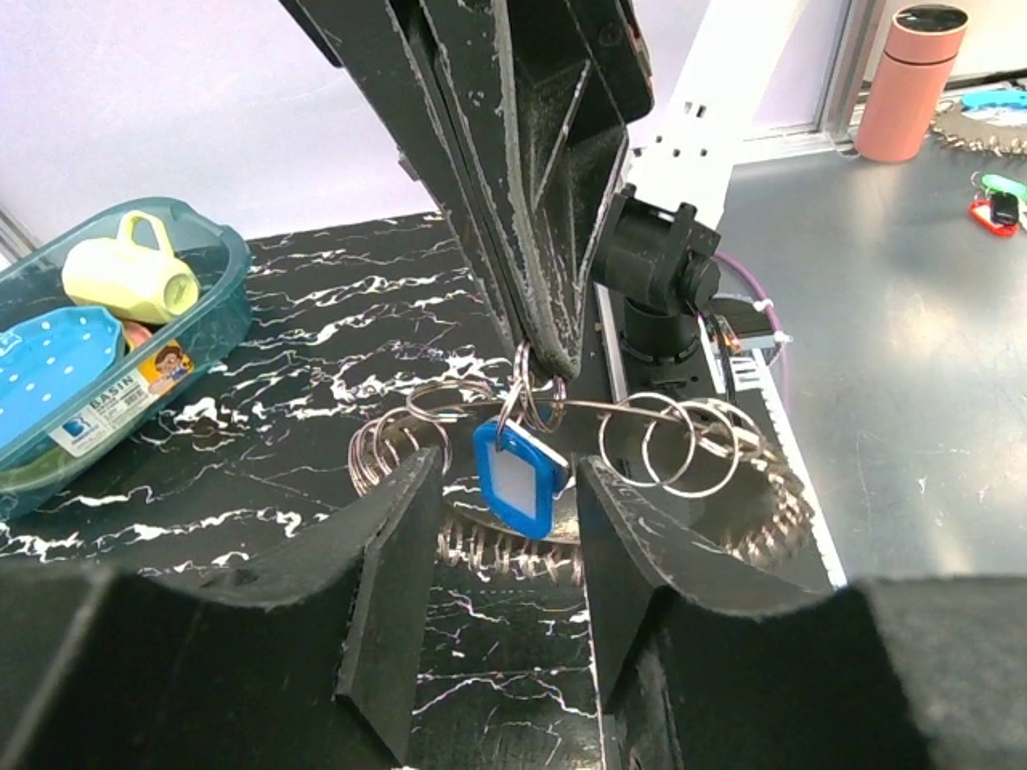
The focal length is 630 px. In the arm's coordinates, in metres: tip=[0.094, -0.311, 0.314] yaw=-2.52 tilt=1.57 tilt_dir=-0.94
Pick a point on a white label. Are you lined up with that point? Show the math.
White label: pixel (517, 486)
Spot straight below the gripper: (507, 471)
Gap right in the picture ≈ 0.002 m
Gap up in the picture ≈ -0.003 m
Picture right, in the arm's axes = (cos(yaw), sin(yaw)) = (cos(-2.52), sin(-2.52)) = (-0.813, -0.582)
Picture up, in the arm's axes = (-sin(yaw), cos(yaw)) = (0.582, -0.813)
Move = gap right × picture right + gap up × picture up = 0.002 × (-0.813, -0.582) + (-0.003) × (0.582, -0.813) = (-0.003, 0.001) m
Target = tip + move = (0.094, -0.311) + (-0.003, 0.001) = (0.091, -0.310) m
Distance to move = √((-0.003)² + 0.001²) = 0.003 m
Lined up (within 0.02 m)? 0.003 < 0.02, so yes
